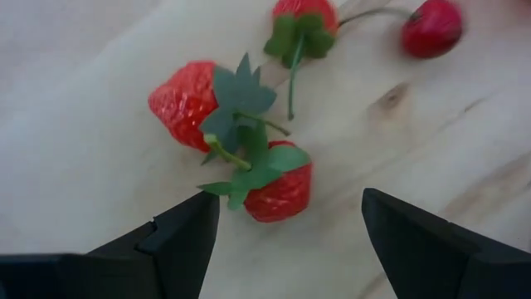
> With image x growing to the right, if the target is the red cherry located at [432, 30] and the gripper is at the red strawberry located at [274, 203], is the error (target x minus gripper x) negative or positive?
Positive.
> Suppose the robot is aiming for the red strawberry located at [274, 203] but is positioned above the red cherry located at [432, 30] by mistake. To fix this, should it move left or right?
Left.
